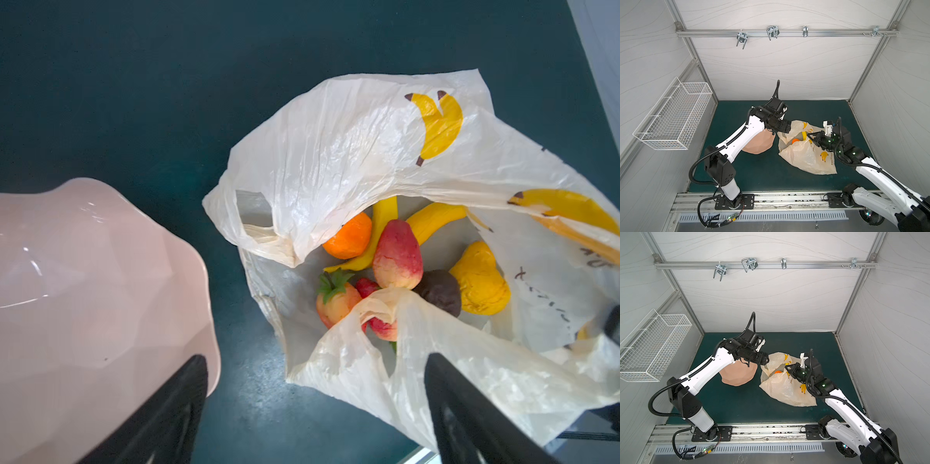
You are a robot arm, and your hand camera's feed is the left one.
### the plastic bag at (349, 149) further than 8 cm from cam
yes

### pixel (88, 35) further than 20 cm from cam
yes

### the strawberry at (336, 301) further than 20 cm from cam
yes

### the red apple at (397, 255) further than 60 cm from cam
no

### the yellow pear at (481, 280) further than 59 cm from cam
no

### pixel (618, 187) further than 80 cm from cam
no

